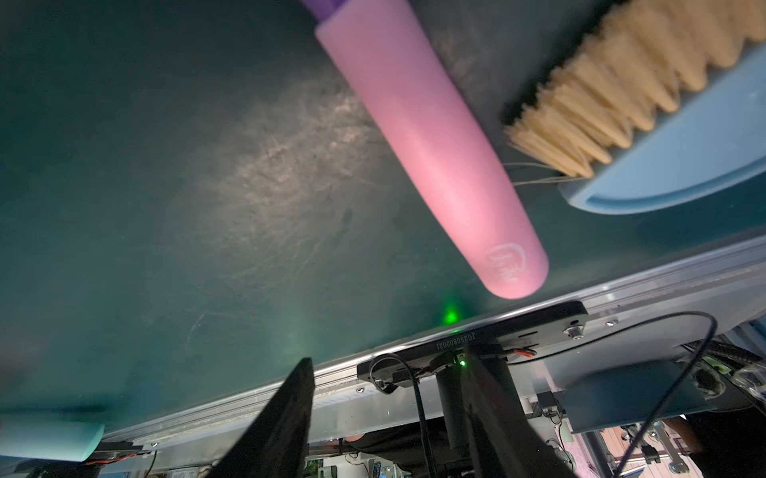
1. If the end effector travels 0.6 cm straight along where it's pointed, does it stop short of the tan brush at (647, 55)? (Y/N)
Y
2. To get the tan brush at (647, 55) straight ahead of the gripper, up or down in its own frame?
up
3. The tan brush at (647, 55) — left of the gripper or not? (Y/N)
N
